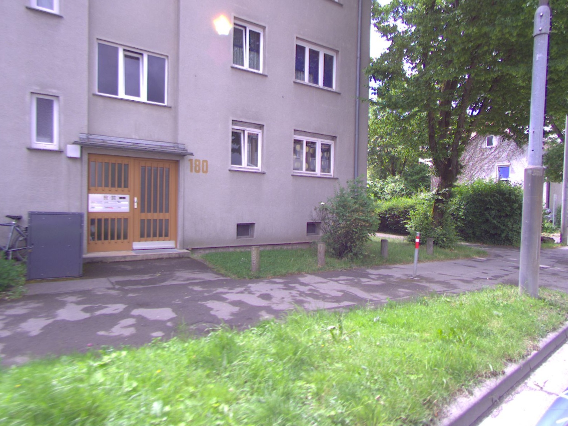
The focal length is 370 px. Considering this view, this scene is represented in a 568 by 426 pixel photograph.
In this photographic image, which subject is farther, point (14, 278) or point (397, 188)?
point (397, 188)

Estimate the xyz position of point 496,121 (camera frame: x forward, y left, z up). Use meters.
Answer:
(14.00, -8.00, 3.33)

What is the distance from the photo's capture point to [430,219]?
1220cm

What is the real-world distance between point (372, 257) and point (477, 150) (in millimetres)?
30402

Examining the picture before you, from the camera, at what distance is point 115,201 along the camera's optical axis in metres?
8.18

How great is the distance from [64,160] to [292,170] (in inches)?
224

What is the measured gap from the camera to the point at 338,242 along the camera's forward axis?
30.0 ft

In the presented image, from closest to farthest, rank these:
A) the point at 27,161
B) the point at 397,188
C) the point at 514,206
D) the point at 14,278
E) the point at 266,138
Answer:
the point at 14,278 < the point at 27,161 < the point at 266,138 < the point at 514,206 < the point at 397,188

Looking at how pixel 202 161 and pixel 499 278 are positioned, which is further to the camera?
pixel 202 161

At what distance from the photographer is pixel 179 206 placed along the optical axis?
8.75 m

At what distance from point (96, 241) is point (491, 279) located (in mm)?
12665

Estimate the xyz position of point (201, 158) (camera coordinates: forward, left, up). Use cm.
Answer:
(905, 203, 129)

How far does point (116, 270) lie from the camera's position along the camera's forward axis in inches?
263

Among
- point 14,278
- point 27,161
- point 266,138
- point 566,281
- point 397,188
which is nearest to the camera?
point 14,278

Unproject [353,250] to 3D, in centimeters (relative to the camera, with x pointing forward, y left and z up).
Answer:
(867, -163, -84)

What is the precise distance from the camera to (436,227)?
39.6 feet

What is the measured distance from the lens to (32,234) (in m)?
5.73

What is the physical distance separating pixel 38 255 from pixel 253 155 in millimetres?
6310

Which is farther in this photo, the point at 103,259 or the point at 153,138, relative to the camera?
the point at 153,138

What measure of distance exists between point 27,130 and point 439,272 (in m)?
8.63

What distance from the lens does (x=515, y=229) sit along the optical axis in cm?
1477

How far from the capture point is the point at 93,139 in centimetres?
741

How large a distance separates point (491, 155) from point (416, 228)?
25.5 metres
